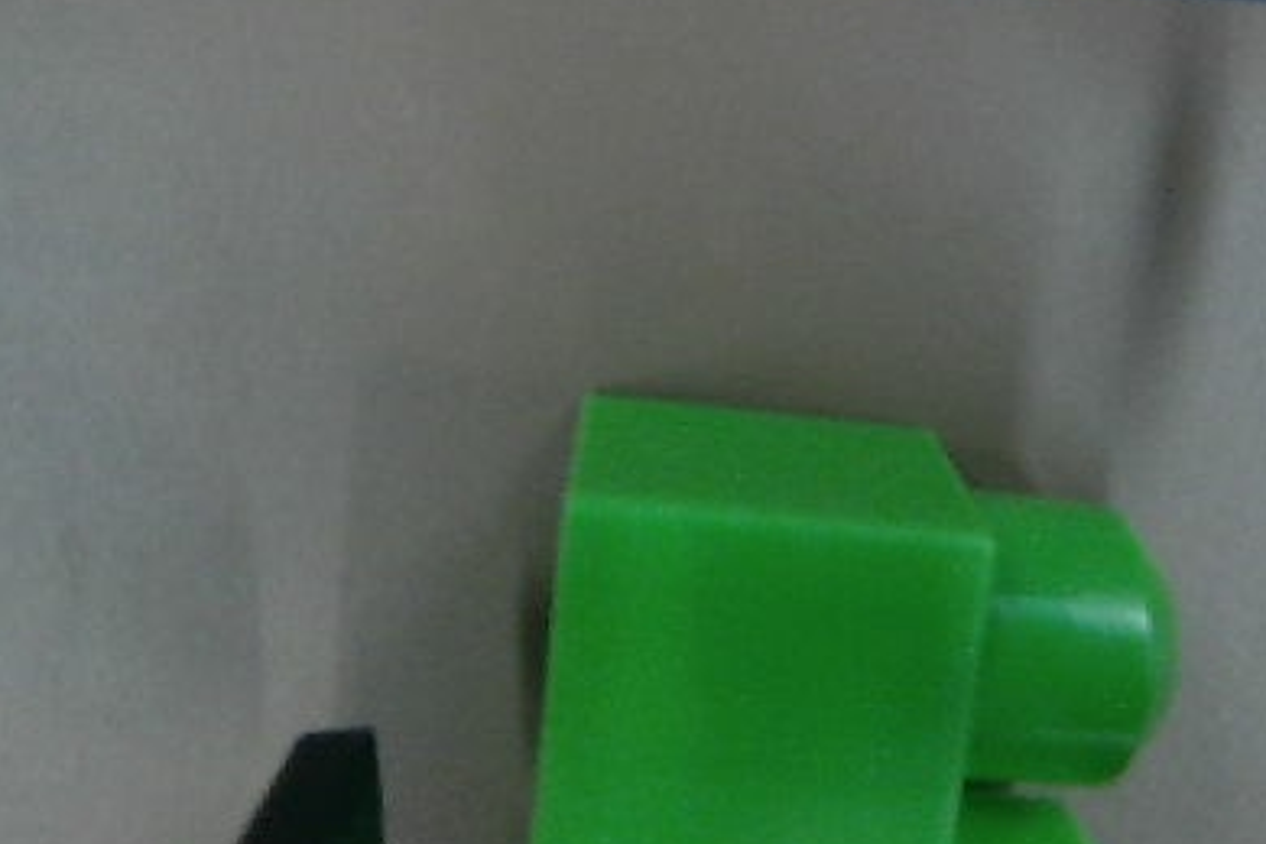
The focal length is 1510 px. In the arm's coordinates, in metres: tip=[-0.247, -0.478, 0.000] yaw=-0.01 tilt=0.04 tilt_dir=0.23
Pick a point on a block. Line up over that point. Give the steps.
Block: pixel (780, 706)
Spot straight below the gripper: (832, 757)
Offset right in the image ≈ -0.007 m
Offset up in the image ≈ 0.018 m
Image right, in the arm's axes = (cos(yaw), sin(yaw)) = (cos(-0.01), sin(-0.01)) = (1.000, -0.010)
Image up, in the arm's axes = (-sin(yaw), cos(yaw)) = (0.010, 1.000)
Move = offset right × image right + offset up × image up = -0.007 × (1.000, -0.010) + 0.018 × (0.010, 1.000) = (-0.007, 0.018) m
Target = tip + move = (-0.247, -0.478) + (-0.007, 0.018) = (-0.254, -0.460) m
Distance to move = √((-0.007)² + 0.018²) = 0.019 m
Lined up already (within 0.02 m)? 0.019 < 0.02, so yes
